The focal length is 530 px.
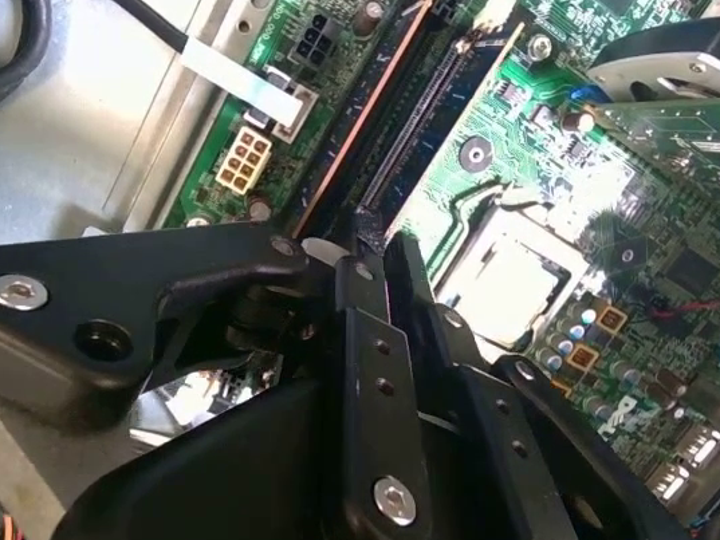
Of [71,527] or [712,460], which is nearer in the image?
[71,527]

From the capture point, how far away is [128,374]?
6.6cm

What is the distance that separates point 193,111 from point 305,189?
50 millimetres

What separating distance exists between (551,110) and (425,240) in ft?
0.203

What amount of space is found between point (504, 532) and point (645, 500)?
0.114 ft

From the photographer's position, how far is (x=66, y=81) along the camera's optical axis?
0.172 meters

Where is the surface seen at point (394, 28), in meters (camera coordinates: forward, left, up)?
(0.155, -0.010, 0.070)

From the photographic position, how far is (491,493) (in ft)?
0.247

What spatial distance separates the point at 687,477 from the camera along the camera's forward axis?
238 millimetres

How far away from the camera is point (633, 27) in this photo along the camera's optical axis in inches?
7.04

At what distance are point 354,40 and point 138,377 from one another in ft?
0.433

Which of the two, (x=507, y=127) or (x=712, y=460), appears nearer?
(x=507, y=127)

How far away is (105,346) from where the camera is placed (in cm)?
7.0

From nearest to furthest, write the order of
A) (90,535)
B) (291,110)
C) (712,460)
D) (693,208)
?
(90,535)
(291,110)
(693,208)
(712,460)

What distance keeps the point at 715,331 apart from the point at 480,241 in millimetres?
119

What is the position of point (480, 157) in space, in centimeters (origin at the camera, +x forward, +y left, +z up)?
(18.4, -4.2, 3.9)

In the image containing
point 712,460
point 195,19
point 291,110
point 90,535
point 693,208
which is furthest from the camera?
point 712,460

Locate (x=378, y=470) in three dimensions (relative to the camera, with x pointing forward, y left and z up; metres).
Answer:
(0.067, -0.002, -0.026)

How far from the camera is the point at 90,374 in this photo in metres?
0.062

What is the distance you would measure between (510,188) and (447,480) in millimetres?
128

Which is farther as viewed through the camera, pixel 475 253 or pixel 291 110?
pixel 475 253

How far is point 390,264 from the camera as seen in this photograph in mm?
153

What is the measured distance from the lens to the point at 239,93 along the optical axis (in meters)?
0.149
